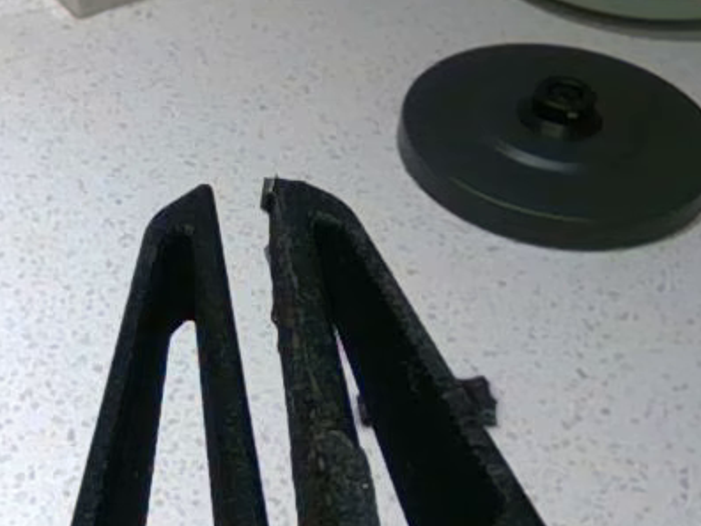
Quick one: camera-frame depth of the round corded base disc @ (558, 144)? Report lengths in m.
0.52 metres.
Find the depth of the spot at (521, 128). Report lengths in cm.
52 centimetres.
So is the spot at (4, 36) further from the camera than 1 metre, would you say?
No.
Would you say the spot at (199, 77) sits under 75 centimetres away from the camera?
Yes.
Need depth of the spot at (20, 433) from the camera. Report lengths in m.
0.39 metres.
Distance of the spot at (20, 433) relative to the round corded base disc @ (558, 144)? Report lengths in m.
0.26 metres.
